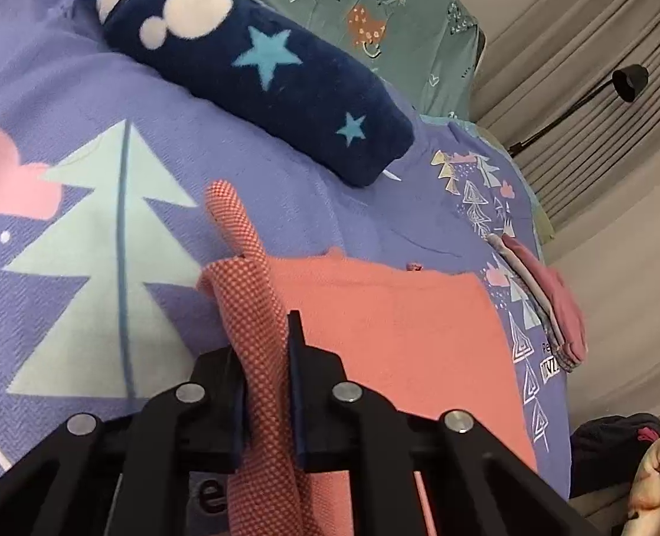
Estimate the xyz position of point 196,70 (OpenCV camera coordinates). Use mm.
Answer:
(-108, -167, 260)

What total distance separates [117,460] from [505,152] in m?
1.414

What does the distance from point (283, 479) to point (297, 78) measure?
0.282 meters

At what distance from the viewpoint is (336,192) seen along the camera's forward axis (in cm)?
31.1

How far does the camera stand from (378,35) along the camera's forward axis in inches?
37.61

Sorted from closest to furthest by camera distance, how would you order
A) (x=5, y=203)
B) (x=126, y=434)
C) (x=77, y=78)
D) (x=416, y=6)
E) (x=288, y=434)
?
(x=126, y=434) → (x=288, y=434) → (x=5, y=203) → (x=77, y=78) → (x=416, y=6)

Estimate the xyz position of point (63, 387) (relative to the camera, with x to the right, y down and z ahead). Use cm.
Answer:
(-9.4, 4.7, 10.2)

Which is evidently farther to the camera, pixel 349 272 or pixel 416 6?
pixel 416 6

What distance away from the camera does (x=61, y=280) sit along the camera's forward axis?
119mm

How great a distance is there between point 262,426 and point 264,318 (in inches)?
1.26

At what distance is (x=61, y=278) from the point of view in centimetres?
12.0

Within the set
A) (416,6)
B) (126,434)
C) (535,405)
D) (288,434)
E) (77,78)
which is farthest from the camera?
(416,6)

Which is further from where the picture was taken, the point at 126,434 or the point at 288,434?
the point at 288,434

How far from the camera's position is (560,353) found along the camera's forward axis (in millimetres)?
567

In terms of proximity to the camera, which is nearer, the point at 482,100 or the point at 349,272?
the point at 349,272

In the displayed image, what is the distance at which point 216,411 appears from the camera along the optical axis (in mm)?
78

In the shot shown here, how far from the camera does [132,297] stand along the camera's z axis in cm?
14.1

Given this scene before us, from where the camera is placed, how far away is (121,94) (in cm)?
19.7

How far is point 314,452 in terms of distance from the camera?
2.69 inches

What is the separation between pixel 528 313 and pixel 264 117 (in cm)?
52.2

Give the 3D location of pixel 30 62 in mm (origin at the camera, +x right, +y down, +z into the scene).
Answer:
(-193, -133, 149)

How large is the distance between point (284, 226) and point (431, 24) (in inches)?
46.93

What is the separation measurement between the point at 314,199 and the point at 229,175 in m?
0.076
